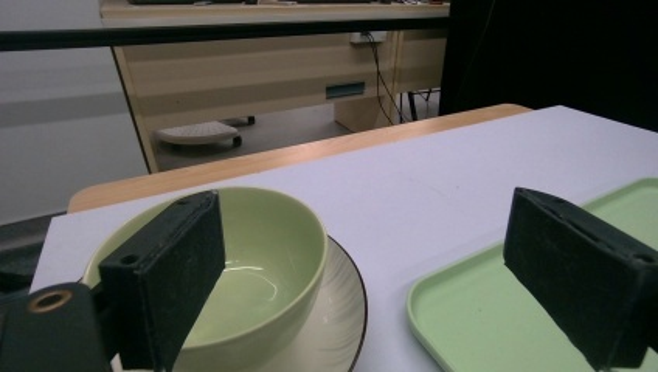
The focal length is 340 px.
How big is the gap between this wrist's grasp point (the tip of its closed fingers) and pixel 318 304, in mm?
136

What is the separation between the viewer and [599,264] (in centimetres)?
6.5

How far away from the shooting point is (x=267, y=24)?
101.2 cm

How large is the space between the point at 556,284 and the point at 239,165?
1.379 ft

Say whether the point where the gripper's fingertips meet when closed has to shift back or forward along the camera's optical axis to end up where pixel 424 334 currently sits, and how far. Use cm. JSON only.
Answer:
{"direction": "forward", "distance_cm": 9.3}

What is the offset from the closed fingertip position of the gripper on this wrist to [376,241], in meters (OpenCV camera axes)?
(0.032, 0.041, 0.182)

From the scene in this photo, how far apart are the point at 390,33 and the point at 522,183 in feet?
4.186

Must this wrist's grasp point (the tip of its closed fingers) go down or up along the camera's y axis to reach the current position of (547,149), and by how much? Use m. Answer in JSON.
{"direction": "up", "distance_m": 0.058}

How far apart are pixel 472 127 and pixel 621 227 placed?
0.848ft

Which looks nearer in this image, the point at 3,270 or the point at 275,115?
the point at 3,270

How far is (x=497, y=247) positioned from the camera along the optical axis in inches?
10.75

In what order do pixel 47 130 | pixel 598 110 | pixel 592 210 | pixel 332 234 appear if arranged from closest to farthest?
1. pixel 332 234
2. pixel 592 210
3. pixel 598 110
4. pixel 47 130

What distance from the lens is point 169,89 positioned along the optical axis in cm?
119.6

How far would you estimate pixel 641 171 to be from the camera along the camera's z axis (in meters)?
0.410

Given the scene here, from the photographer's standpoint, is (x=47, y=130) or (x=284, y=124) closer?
(x=47, y=130)

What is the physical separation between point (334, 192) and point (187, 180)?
0.193 metres

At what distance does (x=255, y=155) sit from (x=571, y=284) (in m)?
0.444

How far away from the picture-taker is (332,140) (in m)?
0.530

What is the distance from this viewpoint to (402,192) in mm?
364

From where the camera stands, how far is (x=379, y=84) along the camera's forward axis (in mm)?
1582

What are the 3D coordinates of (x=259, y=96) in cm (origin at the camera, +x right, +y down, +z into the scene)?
(-28.2, -36.4, 137.0)

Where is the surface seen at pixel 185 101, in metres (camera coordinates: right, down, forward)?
(-0.532, -0.314, 1.241)

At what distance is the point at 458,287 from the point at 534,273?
17.8cm

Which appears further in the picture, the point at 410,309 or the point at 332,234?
the point at 332,234

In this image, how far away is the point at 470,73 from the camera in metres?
1.361

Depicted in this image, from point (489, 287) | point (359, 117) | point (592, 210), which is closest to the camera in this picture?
point (489, 287)

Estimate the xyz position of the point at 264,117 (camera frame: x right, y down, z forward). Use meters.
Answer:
(-0.418, -0.448, 2.176)
